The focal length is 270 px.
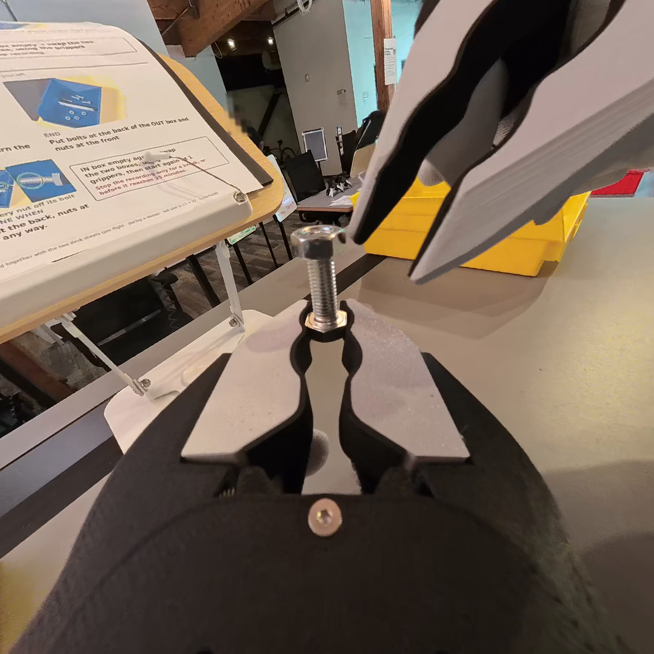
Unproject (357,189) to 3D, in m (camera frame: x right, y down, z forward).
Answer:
(0.289, -1.323, 2.635)

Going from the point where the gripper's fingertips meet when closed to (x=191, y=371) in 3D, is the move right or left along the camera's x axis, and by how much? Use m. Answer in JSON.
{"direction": "left", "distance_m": 0.165}

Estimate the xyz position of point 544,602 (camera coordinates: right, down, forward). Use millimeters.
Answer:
(32, 40, 40)

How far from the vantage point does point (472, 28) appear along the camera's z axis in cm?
7.5

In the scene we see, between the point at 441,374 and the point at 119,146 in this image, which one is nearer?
the point at 441,374

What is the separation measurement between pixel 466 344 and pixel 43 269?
1.159 feet

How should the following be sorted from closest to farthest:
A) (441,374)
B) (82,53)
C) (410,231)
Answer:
(441,374) < (82,53) < (410,231)

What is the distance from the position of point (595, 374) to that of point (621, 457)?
0.07 m

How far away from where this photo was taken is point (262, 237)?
14.865ft

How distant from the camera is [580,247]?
1.254 ft

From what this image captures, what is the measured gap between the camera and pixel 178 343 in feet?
1.36

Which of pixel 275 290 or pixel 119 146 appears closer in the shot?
pixel 119 146

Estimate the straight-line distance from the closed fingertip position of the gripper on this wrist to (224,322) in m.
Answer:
0.33

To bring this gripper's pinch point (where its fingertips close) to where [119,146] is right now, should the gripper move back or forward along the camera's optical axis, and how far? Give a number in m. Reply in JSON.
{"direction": "forward", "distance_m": 0.105}

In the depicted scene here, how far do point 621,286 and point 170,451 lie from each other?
1.462 ft

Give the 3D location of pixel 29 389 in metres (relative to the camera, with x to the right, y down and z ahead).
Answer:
(-1.499, 0.314, 1.384)

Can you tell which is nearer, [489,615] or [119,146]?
[489,615]

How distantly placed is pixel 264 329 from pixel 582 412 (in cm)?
25.3

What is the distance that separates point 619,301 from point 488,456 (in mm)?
360

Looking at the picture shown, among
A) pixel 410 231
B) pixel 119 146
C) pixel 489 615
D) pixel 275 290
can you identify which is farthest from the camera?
pixel 275 290

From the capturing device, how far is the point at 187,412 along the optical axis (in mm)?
73

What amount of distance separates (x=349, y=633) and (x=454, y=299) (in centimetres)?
36.3

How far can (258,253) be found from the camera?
157.15 inches

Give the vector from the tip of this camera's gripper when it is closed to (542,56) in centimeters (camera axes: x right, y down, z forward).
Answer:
(7.1, -8.0, -5.1)

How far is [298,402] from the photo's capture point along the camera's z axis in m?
0.07

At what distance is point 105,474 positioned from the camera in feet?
0.85

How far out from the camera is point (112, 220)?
22.1cm
